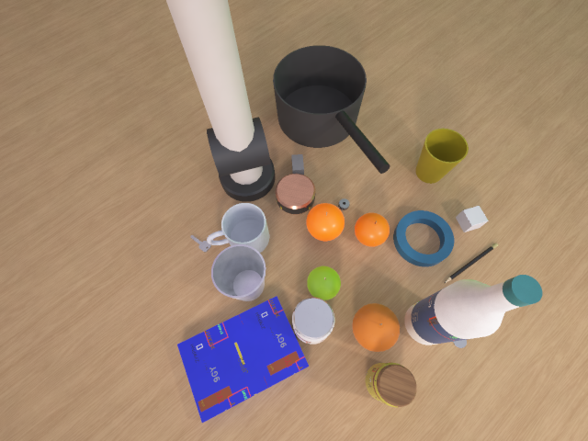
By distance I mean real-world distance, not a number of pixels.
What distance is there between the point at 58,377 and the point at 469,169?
36.08 inches

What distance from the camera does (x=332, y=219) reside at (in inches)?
24.62

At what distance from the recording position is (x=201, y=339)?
1.935 feet

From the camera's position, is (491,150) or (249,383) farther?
(491,150)

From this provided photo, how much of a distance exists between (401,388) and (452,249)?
291 millimetres

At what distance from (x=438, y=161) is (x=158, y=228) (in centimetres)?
58.5

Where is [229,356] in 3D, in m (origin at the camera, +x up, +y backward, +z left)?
(-0.237, -0.578, 0.113)

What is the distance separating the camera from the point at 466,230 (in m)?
0.670

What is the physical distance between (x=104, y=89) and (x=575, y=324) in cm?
117.2

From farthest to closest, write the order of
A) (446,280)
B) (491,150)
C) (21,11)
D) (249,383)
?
(21,11) > (491,150) > (446,280) > (249,383)

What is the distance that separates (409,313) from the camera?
594 millimetres

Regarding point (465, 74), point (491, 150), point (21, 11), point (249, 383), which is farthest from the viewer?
point (21, 11)

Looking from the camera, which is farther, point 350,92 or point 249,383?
point 350,92

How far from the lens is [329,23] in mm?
945

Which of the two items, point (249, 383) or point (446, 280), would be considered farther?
point (446, 280)

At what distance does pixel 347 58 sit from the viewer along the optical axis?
0.744 meters

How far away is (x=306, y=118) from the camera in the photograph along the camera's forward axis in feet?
2.240

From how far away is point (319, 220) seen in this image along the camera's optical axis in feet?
2.054

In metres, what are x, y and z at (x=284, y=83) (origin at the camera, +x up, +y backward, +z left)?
(0.328, -0.787, 0.023)

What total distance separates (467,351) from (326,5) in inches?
38.33

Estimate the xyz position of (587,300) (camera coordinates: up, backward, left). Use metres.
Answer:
(-0.151, -0.622, -0.553)

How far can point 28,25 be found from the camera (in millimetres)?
969

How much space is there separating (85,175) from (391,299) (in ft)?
2.372
